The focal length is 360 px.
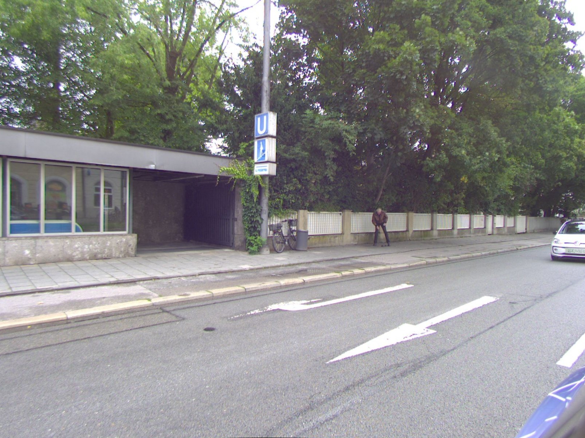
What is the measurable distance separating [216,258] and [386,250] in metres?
6.99

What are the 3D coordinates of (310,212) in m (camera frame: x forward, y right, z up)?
(14.53, 0.70, 0.25)

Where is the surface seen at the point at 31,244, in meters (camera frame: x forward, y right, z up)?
(8.22, -6.17, -0.57)

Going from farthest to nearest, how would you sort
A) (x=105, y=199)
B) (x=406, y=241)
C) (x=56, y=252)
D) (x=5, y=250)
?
1. (x=406, y=241)
2. (x=105, y=199)
3. (x=56, y=252)
4. (x=5, y=250)

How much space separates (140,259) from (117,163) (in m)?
2.54

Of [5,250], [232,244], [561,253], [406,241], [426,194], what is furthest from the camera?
[426,194]

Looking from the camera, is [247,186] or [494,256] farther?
[494,256]

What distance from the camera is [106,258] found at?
30.8 ft

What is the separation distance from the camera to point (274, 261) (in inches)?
417

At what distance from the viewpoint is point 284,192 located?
13.3 meters

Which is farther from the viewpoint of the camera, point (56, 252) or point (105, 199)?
point (105, 199)

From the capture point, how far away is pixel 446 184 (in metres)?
21.4

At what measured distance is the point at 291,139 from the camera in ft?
43.7

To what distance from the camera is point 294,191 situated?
535 inches

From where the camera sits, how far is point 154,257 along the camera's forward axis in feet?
32.7

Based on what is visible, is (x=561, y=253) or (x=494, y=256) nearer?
(x=561, y=253)

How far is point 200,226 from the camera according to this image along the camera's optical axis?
14.0 metres

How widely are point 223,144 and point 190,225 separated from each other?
11.6 ft

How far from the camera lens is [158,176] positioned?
45.9 feet

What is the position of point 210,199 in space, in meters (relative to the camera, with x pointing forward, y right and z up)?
(13.48, -3.08, 0.71)

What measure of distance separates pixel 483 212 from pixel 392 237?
12.4m

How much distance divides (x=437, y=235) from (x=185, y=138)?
15524 mm

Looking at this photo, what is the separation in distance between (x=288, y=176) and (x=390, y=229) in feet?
24.5
